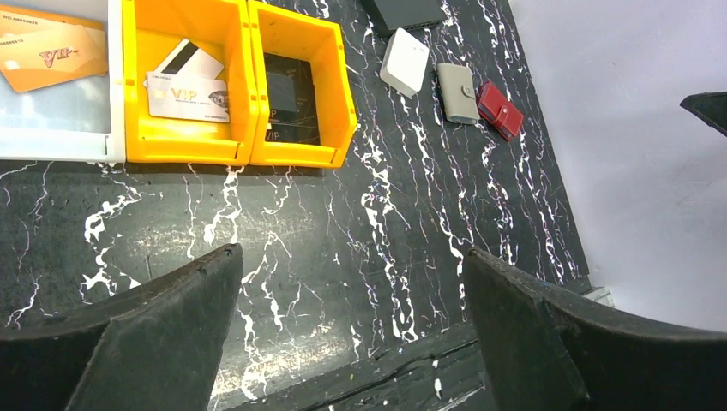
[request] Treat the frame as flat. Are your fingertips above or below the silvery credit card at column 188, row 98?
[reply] below
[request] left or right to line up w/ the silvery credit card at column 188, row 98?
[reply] left
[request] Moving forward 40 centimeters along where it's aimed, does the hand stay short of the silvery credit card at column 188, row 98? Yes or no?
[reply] no
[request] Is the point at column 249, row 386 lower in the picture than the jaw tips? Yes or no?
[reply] yes
